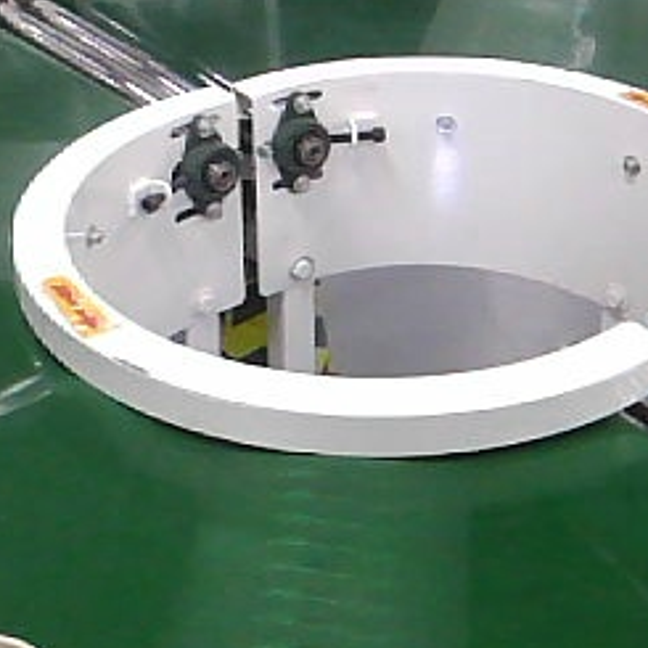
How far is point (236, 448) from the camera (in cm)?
82.9
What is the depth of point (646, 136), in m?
1.227
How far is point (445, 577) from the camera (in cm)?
73.5
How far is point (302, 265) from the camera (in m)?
1.377
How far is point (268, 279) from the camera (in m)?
1.370
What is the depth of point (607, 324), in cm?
134.0
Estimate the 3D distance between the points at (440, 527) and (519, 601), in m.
0.071
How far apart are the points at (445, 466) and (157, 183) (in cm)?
49.0
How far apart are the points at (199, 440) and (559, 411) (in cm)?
23.1
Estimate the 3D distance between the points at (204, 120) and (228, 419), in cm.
46.7
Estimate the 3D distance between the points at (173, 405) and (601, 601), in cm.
29.4
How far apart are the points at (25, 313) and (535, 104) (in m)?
0.571
